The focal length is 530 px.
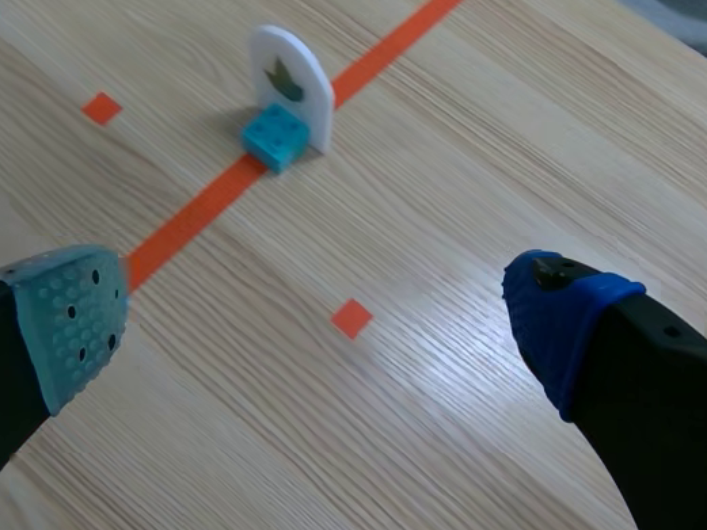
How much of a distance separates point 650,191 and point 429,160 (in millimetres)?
172

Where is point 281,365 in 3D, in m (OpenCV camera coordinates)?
(-0.041, 0.057, 0.307)

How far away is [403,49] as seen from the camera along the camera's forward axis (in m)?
0.411

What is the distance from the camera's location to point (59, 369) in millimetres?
99

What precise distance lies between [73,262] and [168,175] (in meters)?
0.258

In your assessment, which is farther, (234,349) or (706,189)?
(706,189)

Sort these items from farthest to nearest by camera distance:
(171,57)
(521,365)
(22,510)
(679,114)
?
(679,114) → (171,57) → (521,365) → (22,510)

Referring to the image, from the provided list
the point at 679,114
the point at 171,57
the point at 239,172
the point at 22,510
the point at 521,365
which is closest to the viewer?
the point at 22,510

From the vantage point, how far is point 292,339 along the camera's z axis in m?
0.313

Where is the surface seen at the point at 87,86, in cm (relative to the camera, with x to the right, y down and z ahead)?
(-18.1, -12.2, 36.0)

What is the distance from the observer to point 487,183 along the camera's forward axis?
374mm

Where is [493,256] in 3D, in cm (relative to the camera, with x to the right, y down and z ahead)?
(9.3, -0.5, 35.2)

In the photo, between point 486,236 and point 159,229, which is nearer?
point 159,229

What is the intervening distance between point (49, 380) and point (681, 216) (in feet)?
1.380

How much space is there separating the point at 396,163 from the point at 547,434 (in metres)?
0.200

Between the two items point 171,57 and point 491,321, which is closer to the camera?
point 491,321

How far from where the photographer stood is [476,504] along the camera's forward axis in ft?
0.956

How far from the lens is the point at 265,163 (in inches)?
13.83

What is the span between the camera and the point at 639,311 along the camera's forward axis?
0.280ft

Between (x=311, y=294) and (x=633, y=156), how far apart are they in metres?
0.273

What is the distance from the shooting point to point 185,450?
0.282 metres

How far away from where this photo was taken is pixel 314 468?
28.8 centimetres

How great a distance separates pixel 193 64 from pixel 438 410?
0.951ft
